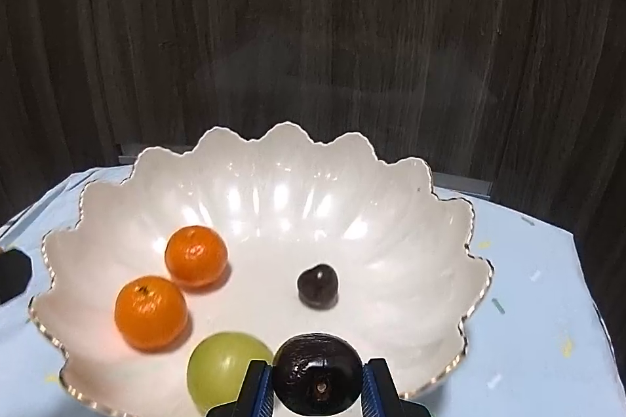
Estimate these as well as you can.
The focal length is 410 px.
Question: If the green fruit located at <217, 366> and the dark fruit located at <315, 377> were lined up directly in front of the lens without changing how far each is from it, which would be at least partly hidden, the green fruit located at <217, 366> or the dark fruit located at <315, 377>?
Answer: the green fruit

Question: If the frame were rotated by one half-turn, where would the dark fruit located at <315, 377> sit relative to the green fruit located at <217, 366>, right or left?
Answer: left

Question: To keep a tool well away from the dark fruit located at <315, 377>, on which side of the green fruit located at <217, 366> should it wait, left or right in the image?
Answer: left

